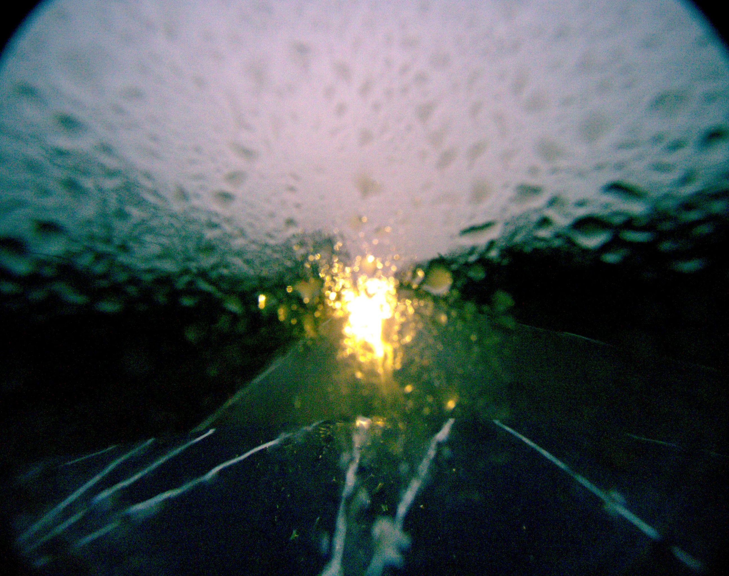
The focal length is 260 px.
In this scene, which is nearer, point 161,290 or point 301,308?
point 301,308

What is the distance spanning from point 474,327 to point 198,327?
10575mm

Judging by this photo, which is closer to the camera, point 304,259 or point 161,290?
point 161,290

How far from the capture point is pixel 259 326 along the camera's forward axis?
13773 mm

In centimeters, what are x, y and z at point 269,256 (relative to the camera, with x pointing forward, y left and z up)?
(5660, 2125, 767)

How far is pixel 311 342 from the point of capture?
319 inches

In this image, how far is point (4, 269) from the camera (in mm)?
5264

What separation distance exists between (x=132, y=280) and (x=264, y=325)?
27.1 meters

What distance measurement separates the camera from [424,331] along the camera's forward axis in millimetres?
9516

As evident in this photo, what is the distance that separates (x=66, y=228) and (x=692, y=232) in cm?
4841

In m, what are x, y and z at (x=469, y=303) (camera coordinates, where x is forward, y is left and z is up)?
(21.23, -8.59, -1.03)

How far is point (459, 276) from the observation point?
107ft

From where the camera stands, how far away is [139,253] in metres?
28.1

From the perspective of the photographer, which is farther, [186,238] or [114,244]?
[186,238]

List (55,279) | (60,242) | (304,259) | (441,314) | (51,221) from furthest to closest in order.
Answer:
1. (304,259)
2. (60,242)
3. (51,221)
4. (441,314)
5. (55,279)

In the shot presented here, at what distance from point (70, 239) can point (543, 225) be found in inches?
1823

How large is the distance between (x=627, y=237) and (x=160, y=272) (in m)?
44.4

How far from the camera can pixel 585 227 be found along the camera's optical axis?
47.5ft

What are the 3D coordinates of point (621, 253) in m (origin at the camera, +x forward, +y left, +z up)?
(10.69, -10.69, 1.55)

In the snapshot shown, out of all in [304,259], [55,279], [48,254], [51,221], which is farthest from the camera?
[304,259]

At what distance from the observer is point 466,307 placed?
19.9 m

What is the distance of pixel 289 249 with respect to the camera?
59.7m

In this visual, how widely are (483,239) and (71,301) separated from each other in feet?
82.6
